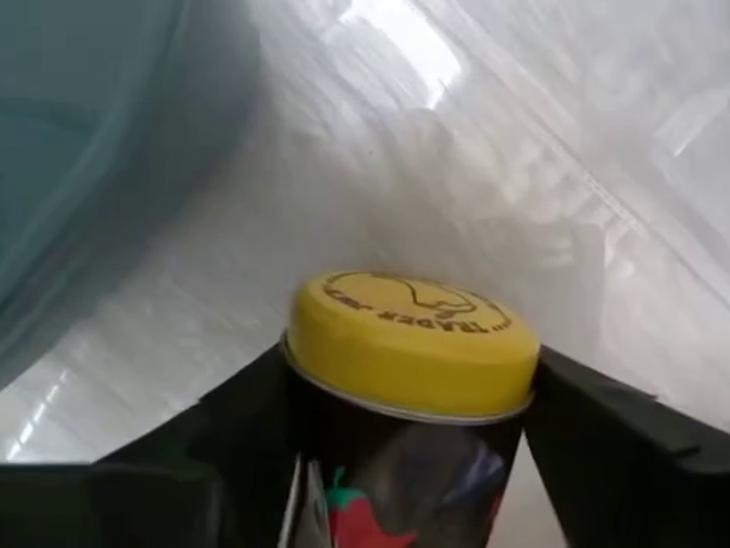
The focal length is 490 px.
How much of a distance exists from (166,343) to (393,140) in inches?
3.06

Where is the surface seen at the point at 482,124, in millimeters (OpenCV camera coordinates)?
(27, -35, 113)

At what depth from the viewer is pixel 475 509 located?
0.284ft

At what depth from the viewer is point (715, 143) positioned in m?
0.112

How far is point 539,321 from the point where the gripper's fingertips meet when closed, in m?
0.037

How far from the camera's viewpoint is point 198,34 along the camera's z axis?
0.351 ft

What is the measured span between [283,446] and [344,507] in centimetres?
1.5

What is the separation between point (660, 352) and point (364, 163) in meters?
0.088

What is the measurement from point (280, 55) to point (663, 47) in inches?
3.37

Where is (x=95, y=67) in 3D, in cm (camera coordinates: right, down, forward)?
(-6.0, -4.6, 10.8)

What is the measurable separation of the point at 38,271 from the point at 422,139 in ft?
0.325

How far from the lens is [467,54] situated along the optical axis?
0.110 m

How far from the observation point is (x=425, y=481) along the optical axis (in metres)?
0.082

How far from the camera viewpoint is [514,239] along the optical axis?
0.119 m

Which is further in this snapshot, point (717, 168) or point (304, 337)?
point (717, 168)

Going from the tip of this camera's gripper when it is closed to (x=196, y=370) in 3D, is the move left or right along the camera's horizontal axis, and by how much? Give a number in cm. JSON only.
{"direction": "left", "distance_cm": 5.5}

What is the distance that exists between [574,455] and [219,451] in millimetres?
57

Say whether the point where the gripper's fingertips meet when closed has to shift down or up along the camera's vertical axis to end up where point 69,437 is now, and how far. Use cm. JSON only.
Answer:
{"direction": "down", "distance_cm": 2.7}

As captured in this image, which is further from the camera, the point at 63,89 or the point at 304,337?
the point at 63,89

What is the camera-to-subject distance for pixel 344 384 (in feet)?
0.265

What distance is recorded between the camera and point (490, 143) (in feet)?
0.375

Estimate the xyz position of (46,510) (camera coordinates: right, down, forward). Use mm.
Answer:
(-22, 17, 34)

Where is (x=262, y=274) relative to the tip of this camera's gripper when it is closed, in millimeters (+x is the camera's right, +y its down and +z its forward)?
(-36, -19, 15)

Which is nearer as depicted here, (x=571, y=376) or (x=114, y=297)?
(x=571, y=376)

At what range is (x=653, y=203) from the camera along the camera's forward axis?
0.115 meters
